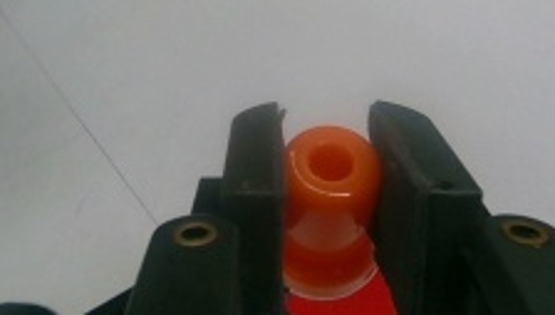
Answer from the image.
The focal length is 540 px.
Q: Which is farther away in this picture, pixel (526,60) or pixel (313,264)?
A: pixel (526,60)
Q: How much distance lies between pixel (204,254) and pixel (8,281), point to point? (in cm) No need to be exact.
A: 17
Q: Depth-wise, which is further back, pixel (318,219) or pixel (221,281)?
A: pixel (318,219)
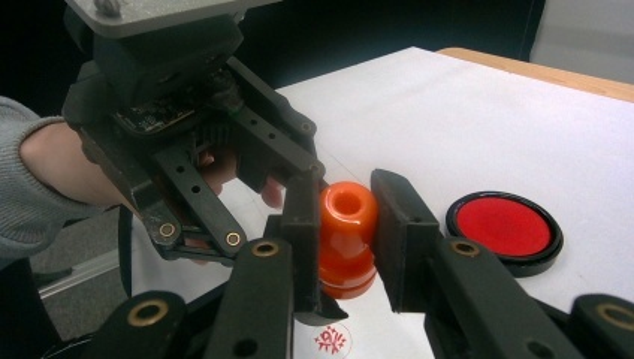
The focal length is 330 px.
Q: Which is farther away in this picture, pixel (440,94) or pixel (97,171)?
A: pixel (440,94)
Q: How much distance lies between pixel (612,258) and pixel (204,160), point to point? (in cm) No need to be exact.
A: 25
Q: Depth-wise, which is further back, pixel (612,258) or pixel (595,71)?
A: pixel (595,71)
